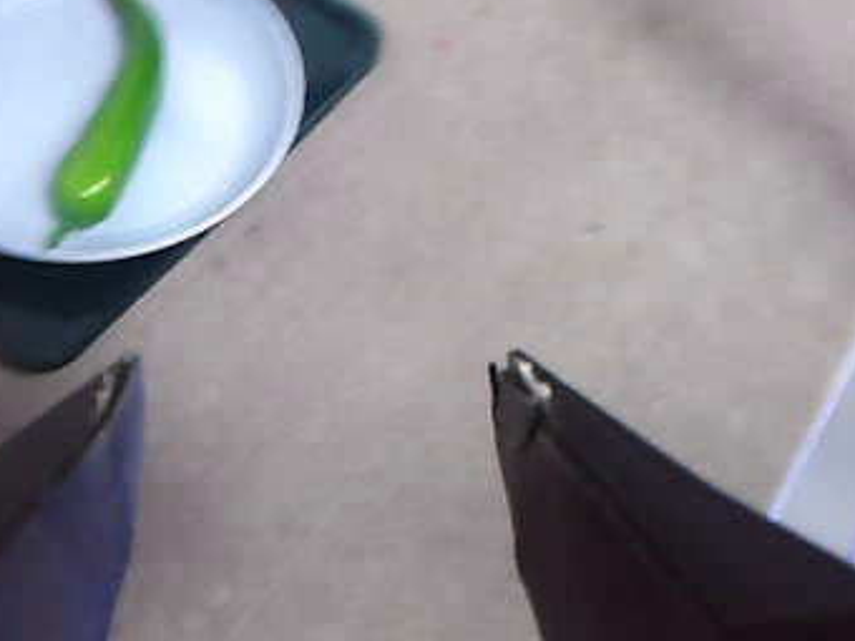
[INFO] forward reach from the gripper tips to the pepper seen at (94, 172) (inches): 14.7
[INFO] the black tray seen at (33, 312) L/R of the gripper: left
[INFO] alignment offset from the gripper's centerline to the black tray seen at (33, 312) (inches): 5.0 to the left; 6.6 down
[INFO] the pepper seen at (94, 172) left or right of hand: left
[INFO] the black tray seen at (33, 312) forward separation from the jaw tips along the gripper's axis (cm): 33.4
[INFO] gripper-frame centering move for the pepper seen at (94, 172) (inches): 4.1 to the left; 4.6 down
